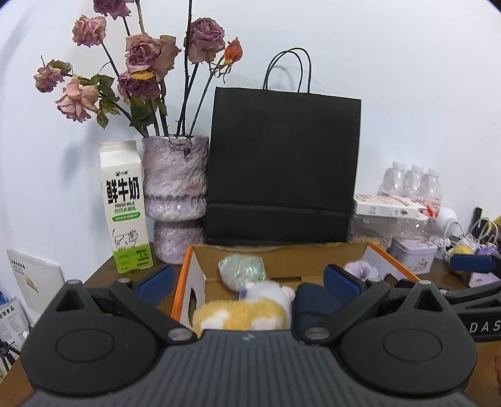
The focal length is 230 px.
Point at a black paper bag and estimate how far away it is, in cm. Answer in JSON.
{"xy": [282, 169], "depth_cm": 37.8}
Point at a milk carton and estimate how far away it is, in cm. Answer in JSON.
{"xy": [125, 207], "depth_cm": 35.6}
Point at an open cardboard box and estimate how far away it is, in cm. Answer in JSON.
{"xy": [282, 255], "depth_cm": 38.1}
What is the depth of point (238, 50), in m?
0.23
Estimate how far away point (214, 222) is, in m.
0.40
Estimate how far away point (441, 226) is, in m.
0.45
